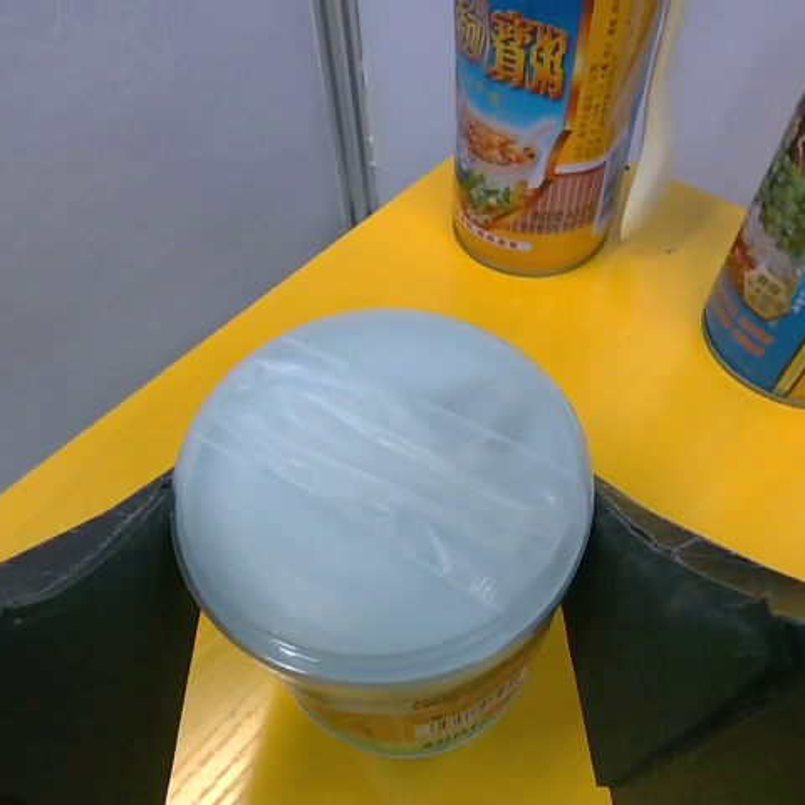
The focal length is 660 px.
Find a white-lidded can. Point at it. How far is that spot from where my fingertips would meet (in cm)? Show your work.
Where the fingertips would meet: pixel (380, 478), depth ≈ 14.9 cm
White-lidded can: pixel (383, 482), depth ≈ 10.8 cm
Forward = object depth - fingertip depth = 10.8 - 14.9 = -4.1 cm
Right of the fingertips ≈ 0.1 cm
Down from the fingertips ≈ -0.4 cm
Straight-line distance = √(forward² + right² + down²) = √((-4.1)² + 0.1² + (-0.4)²) = 4.1 cm
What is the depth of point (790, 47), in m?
0.39
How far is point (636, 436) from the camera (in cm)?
21.3
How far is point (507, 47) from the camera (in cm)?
18.8
